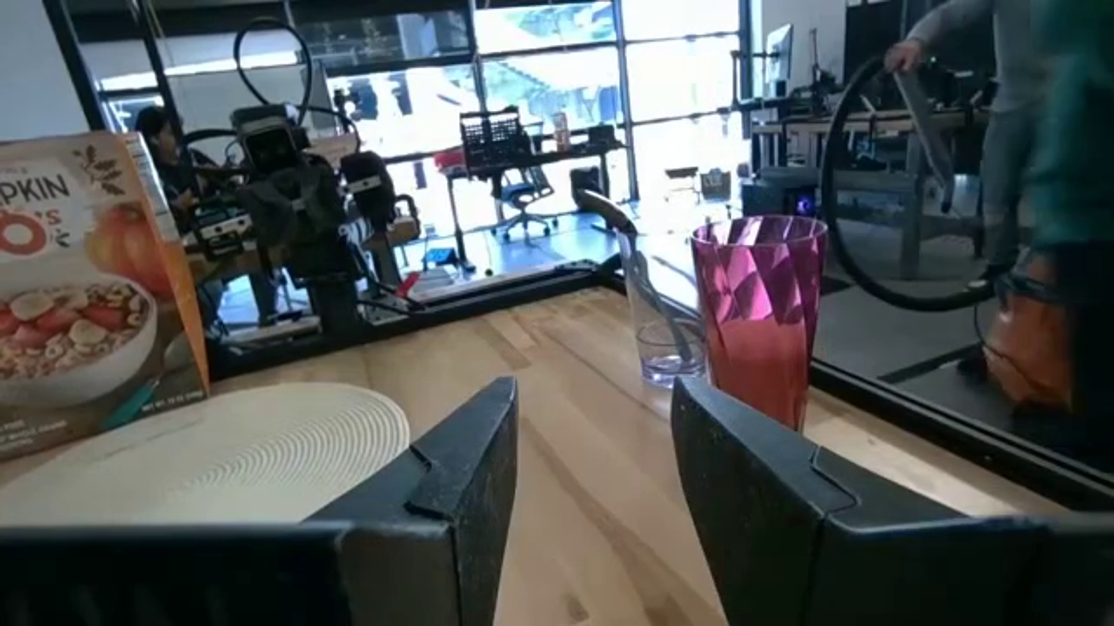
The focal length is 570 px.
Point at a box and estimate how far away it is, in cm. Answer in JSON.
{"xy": [101, 339], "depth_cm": 56.8}
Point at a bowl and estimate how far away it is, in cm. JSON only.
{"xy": [72, 388], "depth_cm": 56.7}
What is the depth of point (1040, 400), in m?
1.622
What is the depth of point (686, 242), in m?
0.462
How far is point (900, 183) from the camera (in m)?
3.012
